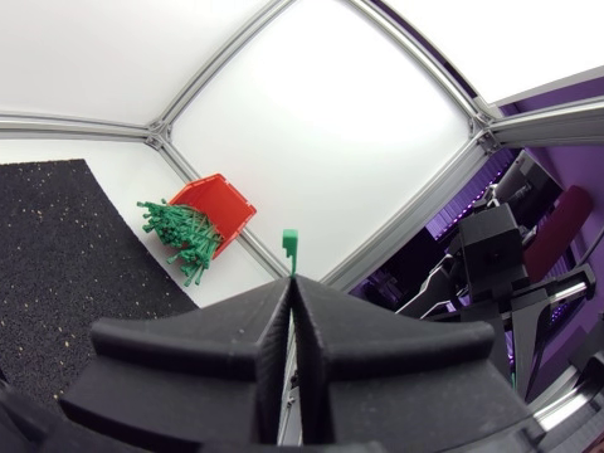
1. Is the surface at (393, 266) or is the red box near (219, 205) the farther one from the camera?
Probably the surface at (393, 266).
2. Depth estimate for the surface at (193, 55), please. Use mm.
Somewhere near 655 millimetres.
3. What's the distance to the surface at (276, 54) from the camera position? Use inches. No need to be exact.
29 inches.
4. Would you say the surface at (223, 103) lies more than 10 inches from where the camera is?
Yes
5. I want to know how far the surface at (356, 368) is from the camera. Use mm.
It's about 40 millimetres away.
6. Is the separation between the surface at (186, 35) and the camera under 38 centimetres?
No
